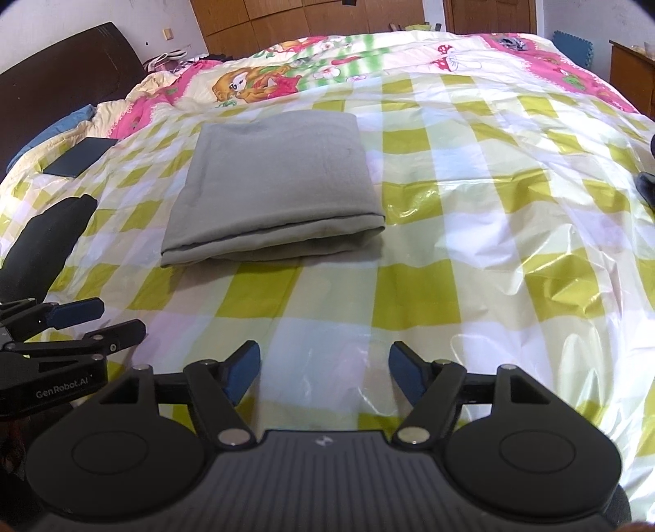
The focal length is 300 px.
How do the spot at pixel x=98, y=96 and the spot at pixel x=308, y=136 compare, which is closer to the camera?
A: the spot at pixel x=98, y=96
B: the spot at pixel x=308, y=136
B
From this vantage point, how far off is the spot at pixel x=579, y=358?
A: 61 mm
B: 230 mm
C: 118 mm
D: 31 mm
C
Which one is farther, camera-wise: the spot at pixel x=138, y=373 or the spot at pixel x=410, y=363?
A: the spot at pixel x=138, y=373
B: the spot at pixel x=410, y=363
B
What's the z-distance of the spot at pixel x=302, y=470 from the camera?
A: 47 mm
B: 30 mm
A
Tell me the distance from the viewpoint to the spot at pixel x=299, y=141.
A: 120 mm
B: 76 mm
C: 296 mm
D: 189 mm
C
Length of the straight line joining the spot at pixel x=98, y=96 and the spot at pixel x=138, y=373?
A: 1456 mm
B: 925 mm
A
